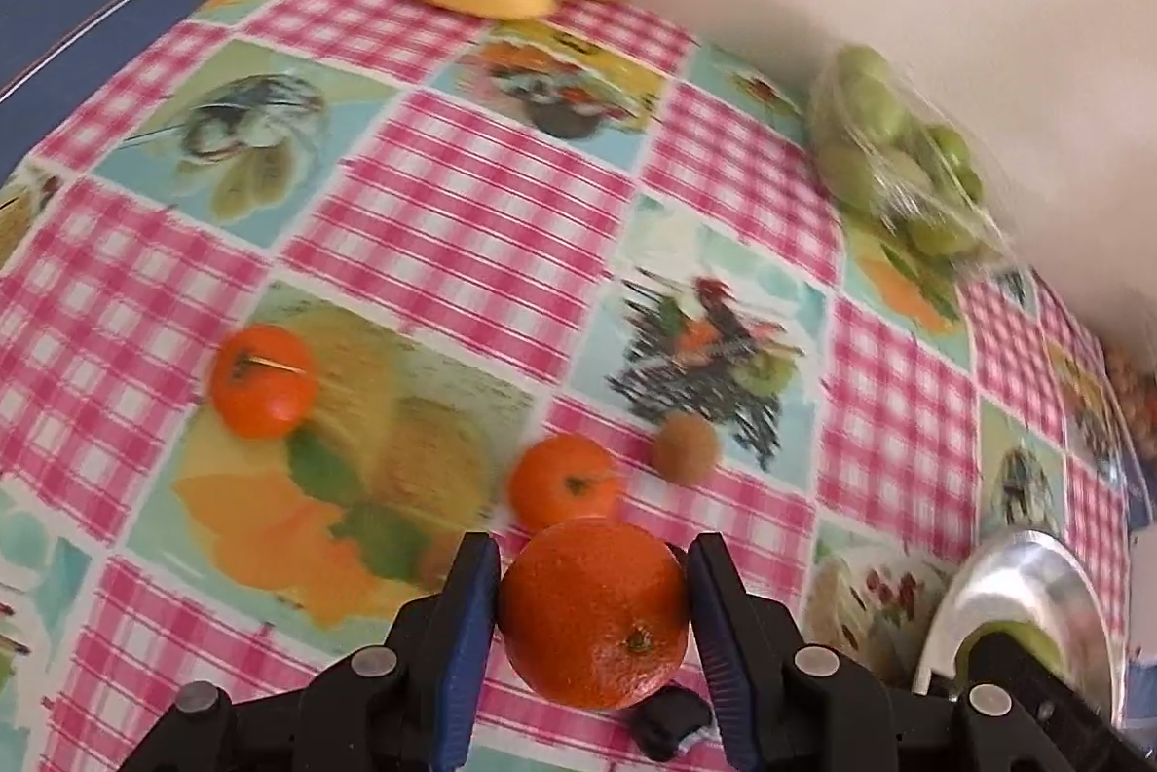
In the image, going from the dark fruit @ (666, 717) to the brown round fruit @ (686, 446), is the direction up or down?
Answer:
Up.
Given a maximum jaw aperture of 6 cm, is the brown round fruit @ (686, 446) narrow enough to be grasped between the jaws?
Answer:
Yep.
